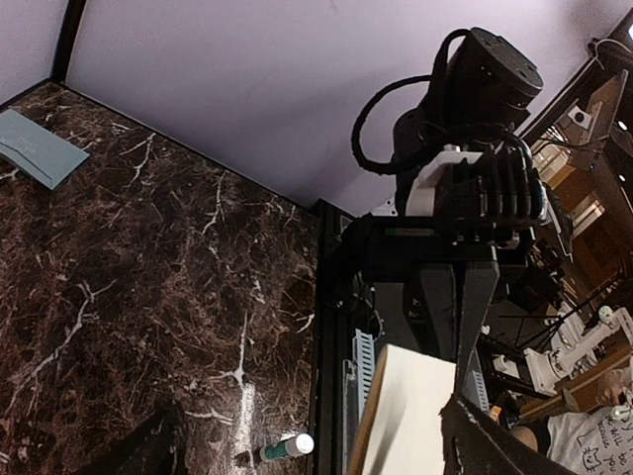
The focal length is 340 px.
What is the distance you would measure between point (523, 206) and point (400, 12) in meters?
0.602

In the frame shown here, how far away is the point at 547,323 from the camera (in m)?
3.234

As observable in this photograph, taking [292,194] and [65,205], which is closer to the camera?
[65,205]

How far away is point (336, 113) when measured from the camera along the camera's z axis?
0.669m

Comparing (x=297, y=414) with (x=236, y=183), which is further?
(x=236, y=183)

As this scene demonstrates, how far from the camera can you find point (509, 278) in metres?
0.188

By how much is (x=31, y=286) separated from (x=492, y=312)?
333.9 cm

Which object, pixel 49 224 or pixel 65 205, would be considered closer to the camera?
pixel 49 224

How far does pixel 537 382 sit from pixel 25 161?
1.329m

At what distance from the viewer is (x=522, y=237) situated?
0.167 m

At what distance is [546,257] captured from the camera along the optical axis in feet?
10.805

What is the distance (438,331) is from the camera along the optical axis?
15.5 centimetres

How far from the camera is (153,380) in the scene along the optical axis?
35.0 cm

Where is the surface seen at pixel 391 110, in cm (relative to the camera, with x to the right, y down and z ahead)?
(16.9, -26.2, 64.5)

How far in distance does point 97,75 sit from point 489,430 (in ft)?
2.861

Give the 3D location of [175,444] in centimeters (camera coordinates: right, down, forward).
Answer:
(-3.8, 5.9, 8.0)

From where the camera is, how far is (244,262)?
0.557 metres
